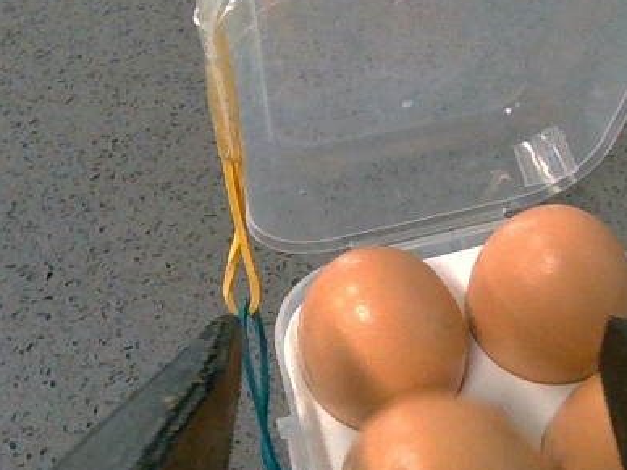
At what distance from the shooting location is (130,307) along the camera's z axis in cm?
22.1

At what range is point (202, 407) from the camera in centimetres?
8.3

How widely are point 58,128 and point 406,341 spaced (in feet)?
0.654

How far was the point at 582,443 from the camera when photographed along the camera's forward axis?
13.4 cm

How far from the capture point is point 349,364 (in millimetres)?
148

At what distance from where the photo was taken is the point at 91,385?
20.4 cm

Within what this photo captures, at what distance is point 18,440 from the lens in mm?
195

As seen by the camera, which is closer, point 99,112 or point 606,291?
point 606,291

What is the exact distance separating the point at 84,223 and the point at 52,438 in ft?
0.267

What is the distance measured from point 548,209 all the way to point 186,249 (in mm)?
129

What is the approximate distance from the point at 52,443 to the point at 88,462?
0.138m

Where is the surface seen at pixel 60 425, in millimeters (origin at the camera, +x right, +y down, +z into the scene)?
(-74, 55, 197)

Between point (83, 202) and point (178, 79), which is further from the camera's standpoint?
point (178, 79)

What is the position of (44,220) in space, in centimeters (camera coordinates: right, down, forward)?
(-10.0, -0.6, 24.8)

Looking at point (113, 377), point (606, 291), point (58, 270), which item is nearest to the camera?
point (606, 291)

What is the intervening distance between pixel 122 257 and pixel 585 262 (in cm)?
15.7

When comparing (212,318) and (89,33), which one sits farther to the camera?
(89,33)

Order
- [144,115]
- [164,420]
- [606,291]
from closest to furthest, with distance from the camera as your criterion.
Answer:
[164,420]
[606,291]
[144,115]

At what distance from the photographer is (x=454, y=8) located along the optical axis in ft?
0.435

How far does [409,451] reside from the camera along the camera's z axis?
12.3 centimetres

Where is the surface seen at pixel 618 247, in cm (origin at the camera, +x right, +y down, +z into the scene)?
(7.7, 0.3, 15.8)

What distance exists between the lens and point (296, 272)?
8.96 inches
